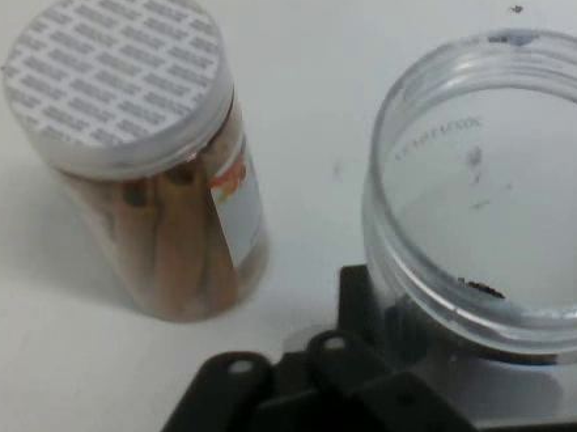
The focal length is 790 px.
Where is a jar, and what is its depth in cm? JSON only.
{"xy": [118, 80], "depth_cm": 22.8}
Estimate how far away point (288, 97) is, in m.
0.38
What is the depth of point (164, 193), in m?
0.24
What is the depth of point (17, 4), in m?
0.41
